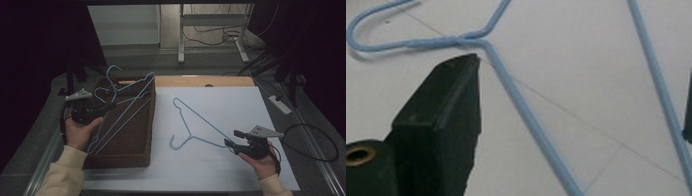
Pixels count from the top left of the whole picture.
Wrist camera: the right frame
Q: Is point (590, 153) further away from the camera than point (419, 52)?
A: no
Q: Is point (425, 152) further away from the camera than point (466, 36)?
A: no
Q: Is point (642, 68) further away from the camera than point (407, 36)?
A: no
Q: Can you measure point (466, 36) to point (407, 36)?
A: Close to 46mm.
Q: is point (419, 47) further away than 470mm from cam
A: no
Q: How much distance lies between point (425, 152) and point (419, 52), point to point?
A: I get 199mm.
